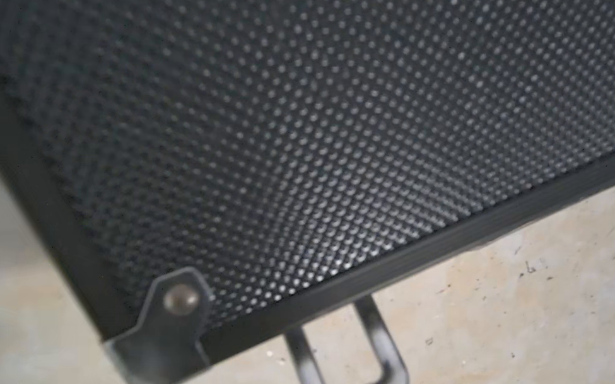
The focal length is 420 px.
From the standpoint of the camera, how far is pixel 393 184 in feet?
0.27

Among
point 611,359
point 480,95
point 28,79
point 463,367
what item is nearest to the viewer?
point 28,79

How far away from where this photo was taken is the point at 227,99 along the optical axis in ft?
0.23

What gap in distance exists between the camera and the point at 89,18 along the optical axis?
64mm

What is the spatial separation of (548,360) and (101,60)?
0.735ft

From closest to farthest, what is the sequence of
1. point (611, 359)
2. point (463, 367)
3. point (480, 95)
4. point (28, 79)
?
point (28, 79) → point (480, 95) → point (463, 367) → point (611, 359)

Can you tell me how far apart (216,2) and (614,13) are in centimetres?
7.9

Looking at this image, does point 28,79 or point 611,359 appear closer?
point 28,79

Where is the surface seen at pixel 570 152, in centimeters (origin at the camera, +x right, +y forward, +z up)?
(5.7, 9.2, 0.8)

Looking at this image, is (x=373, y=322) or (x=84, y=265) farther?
(x=373, y=322)

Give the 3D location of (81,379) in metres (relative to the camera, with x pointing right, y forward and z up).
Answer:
(-0.076, 0.139, -0.059)

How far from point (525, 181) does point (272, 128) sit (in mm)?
56

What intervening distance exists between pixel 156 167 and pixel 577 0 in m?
0.09

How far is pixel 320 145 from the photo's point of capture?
0.08m

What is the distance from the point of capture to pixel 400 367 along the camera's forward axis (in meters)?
0.10

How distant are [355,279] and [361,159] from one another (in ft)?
0.07

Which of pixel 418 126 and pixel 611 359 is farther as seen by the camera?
pixel 611 359

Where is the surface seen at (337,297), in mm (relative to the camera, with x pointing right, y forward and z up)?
(6, 86, -20)

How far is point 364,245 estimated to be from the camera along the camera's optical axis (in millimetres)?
85

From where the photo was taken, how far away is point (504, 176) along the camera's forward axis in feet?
0.29

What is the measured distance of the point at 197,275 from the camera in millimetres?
77

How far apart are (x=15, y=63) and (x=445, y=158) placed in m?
0.07

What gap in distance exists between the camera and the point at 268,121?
0.243 feet
